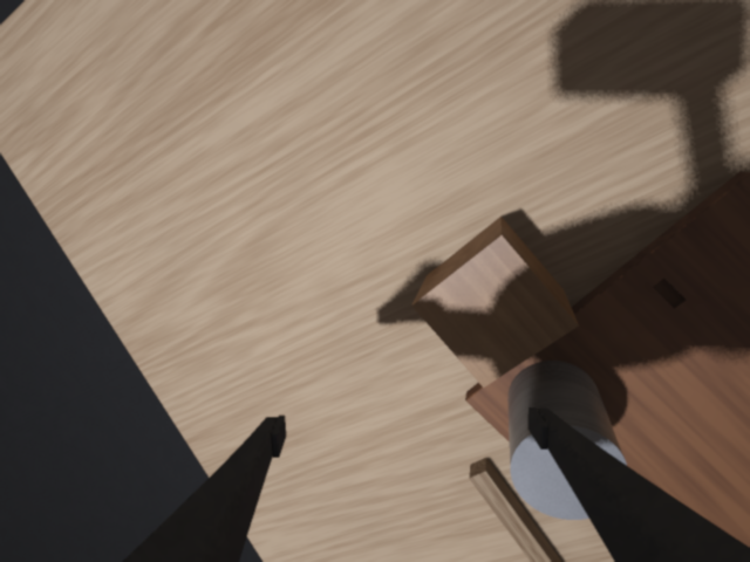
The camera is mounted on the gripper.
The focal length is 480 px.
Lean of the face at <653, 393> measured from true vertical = 90 deg
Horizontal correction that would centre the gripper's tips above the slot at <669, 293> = 0.11 meters
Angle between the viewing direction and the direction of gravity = 22 deg
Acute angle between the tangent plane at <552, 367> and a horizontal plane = 90 deg
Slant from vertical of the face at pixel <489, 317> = 90 deg
